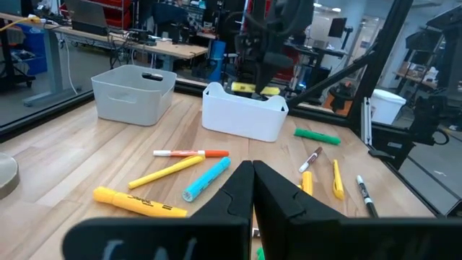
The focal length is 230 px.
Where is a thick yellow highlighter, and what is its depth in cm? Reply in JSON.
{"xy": [337, 186], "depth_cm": 41.1}
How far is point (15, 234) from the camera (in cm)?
23.5
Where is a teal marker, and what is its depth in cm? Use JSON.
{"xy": [193, 191], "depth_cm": 32.4}
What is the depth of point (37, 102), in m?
2.365
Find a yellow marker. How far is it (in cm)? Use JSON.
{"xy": [190, 161], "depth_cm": 39.8}
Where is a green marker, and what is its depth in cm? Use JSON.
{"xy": [302, 133], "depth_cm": 60.8}
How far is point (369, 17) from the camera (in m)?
4.054
